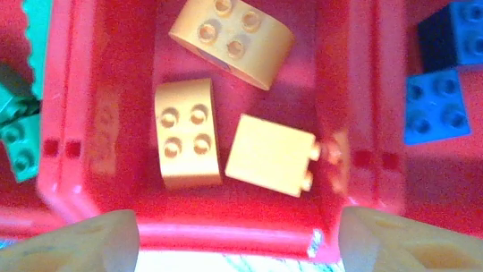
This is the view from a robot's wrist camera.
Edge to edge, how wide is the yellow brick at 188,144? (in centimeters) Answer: about 3.1 cm
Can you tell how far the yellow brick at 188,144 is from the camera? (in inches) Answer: about 7.5 in
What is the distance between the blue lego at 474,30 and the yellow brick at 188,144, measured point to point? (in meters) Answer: about 0.154 m
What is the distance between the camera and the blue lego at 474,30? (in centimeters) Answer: about 16.7 cm
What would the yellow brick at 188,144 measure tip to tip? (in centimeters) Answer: about 5.8 cm
